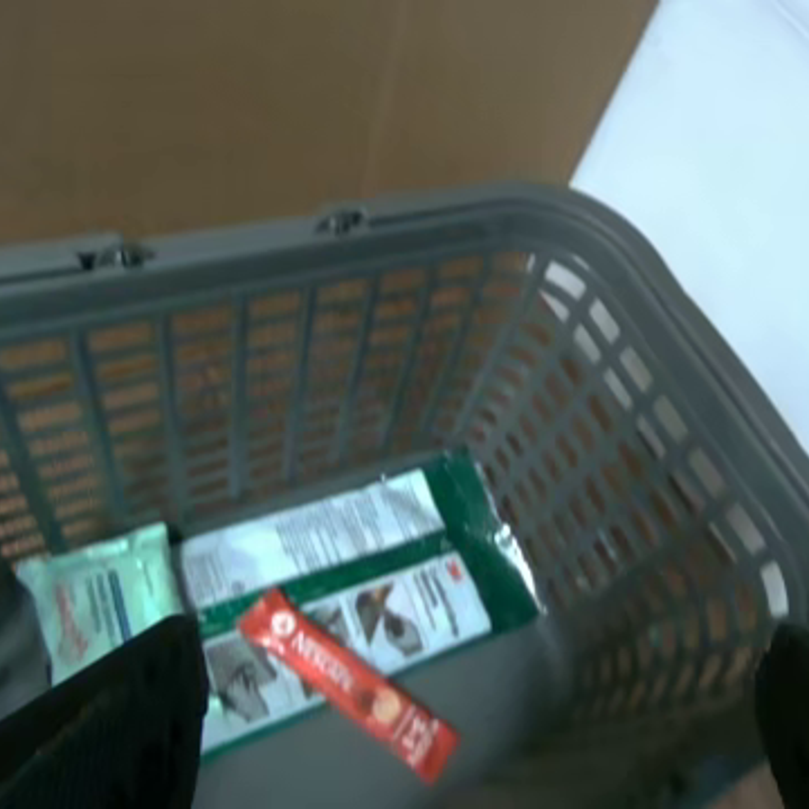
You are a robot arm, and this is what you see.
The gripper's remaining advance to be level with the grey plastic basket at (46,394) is 23.0 centimetres.
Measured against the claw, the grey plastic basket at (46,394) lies left.
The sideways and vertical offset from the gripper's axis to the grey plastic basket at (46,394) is 20.3 centimetres left and 7.0 centimetres down.
